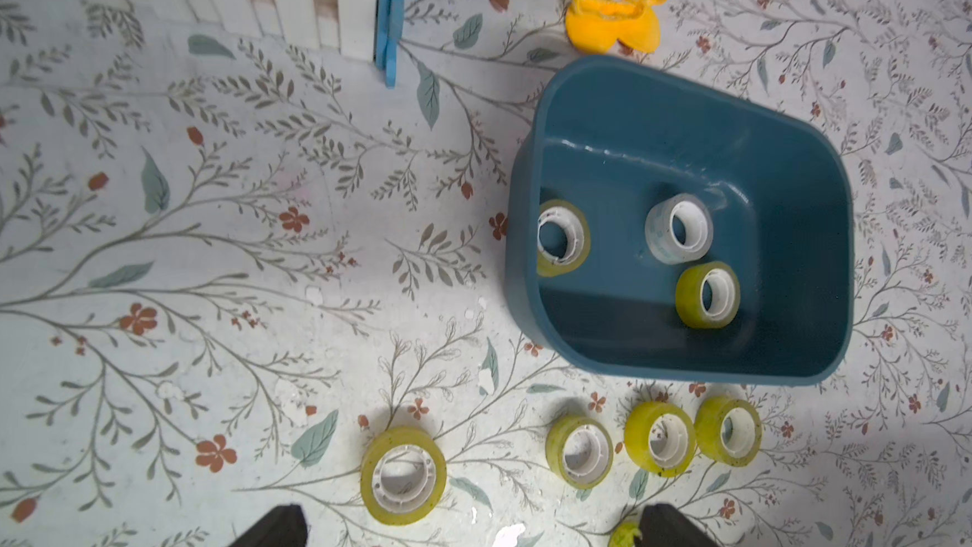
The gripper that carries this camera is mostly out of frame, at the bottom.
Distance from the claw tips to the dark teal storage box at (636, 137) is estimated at 27 cm.
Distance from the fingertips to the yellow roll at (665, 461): 23 cm.
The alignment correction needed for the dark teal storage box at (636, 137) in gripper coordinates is 11 cm to the right and 7 cm up.
